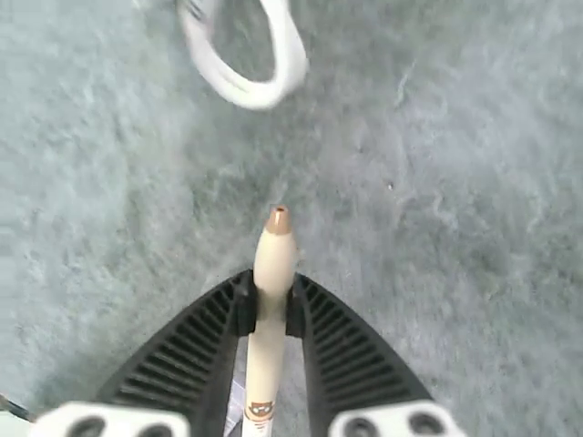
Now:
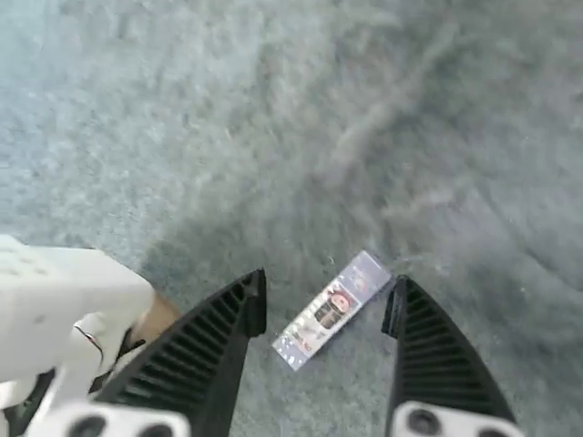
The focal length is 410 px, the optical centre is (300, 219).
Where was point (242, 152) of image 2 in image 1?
[122, 286]
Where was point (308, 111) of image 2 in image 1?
[176, 249]
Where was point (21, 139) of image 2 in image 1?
out of view
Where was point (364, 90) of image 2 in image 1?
[222, 231]
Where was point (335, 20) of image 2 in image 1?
[192, 170]
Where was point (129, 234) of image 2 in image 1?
[22, 372]
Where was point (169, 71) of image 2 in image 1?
[44, 213]
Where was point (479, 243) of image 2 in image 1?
hidden
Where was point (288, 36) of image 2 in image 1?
[152, 183]
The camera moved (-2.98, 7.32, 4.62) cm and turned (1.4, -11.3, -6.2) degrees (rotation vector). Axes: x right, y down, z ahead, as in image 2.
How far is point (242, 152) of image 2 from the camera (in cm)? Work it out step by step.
Same point in image 1: (122, 286)
Lens distortion: small
With the camera's turn undone = (122, 286) rotated by (-1.4, 11.3, 6.2) degrees = (205, 277)
Shift in y = 277 − 152 = 125 px
Pixels from centre = 277 − 219 = 58 px
Depth = (focal length × move down − pixels from centre × move ahead) ÷ shift = (410 × 7.32 − 58 × 4.62) ÷ 125 = (3001.2 − 267.96) ÷ 125 = 2733.24 ÷ 125 = 21.9 cm
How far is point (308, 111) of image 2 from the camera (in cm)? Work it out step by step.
Same point in image 1: (176, 249)
Lens distortion: small
With the camera's turn undone = (176, 249) rotated by (-1.4, 11.3, 6.2) degrees = (257, 249)
Shift in y = 249 − 111 = 138 px
Pixels from centre = 249 − 219 = 30 px
Depth = (focal length × move down − pixels from centre × move ahead) ÷ shift = (410 × 7.32 − 30 × 4.62) ÷ 138 = (3001.2 − 138.6) ÷ 138 = 2862.6 ÷ 138 = 20.7 cm
